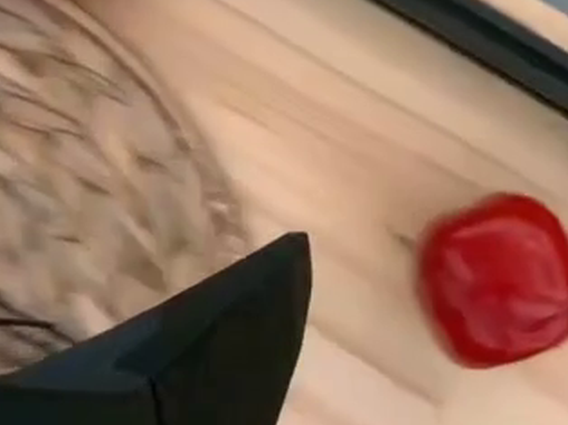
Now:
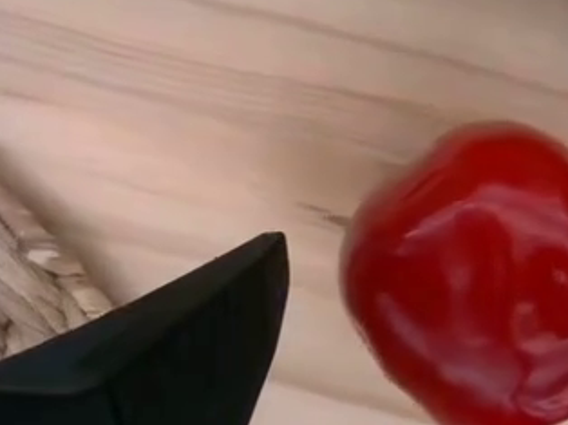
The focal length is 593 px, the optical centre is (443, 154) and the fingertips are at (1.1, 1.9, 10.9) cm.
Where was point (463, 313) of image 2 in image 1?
[484, 287]
